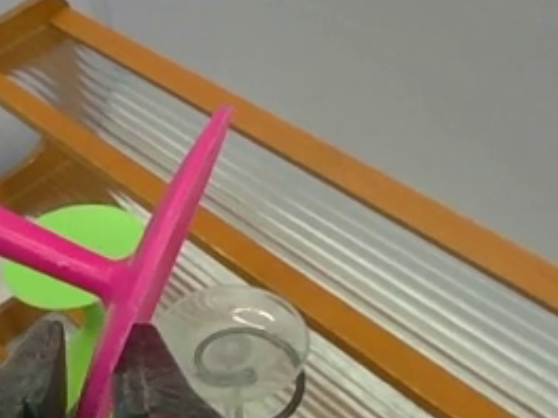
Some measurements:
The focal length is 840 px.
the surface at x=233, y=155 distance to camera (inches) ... 21
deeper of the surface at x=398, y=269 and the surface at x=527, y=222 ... surface at x=527, y=222
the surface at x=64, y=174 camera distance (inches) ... 29
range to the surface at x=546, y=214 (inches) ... 26
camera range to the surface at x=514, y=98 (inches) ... 25
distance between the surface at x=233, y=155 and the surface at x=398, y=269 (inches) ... 5
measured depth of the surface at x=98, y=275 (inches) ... 6
